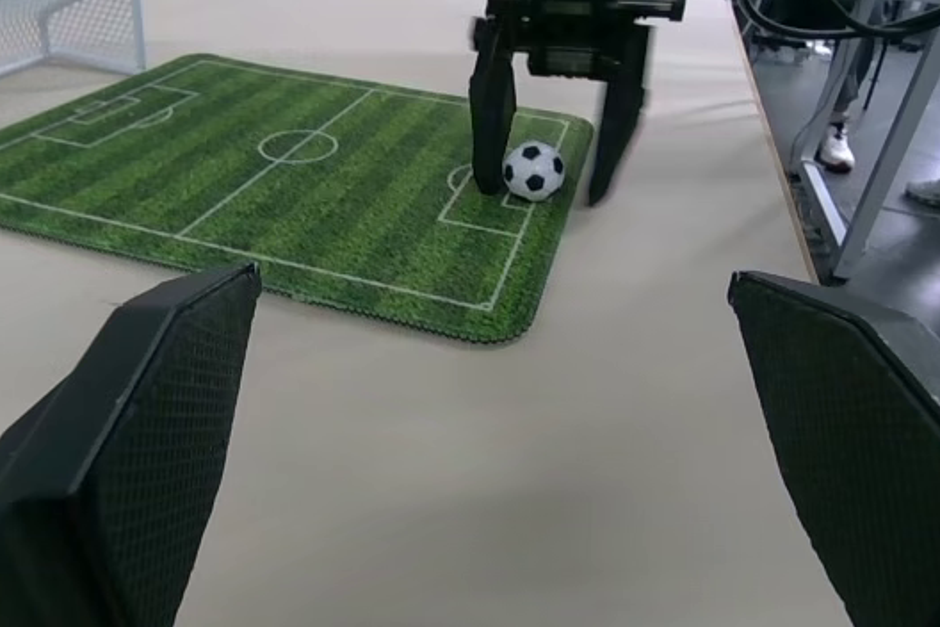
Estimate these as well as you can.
Prompt: What width must the gripper clear to close on the soccer ball located at (533, 171), in cm? Number only.
Response: 2.4

Prompt: In this picture, how far from the camera is the soccer ball located at (533, 171), in cm? Number only.
Response: 26.6

